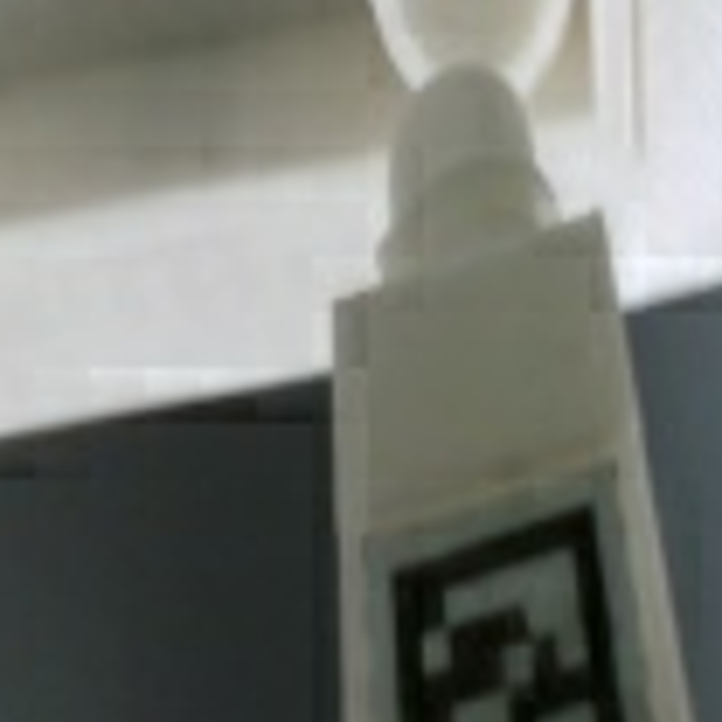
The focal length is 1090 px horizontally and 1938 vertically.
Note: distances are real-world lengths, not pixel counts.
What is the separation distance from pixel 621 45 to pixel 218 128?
7.4 cm

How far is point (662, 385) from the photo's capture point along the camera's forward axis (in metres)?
0.25

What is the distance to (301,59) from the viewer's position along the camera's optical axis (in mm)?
211

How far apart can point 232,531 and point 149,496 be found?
0.79 inches

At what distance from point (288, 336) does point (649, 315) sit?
0.08 metres

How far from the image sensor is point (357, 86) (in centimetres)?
20.5

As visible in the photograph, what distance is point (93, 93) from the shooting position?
21.8 cm

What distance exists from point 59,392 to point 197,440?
4.7cm

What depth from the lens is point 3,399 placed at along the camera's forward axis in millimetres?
222

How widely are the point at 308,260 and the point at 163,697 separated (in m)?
0.12

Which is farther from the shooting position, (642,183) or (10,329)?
(10,329)

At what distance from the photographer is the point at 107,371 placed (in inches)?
8.57

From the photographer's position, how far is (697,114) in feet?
0.61

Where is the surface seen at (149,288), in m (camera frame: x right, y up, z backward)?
(-0.039, 0.008, -0.210)

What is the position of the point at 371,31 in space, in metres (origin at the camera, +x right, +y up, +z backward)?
(0.002, 0.035, -0.211)

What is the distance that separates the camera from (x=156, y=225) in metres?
0.20

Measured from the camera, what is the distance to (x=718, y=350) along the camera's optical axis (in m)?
0.24

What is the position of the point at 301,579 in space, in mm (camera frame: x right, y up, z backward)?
(-15, -31, -280)
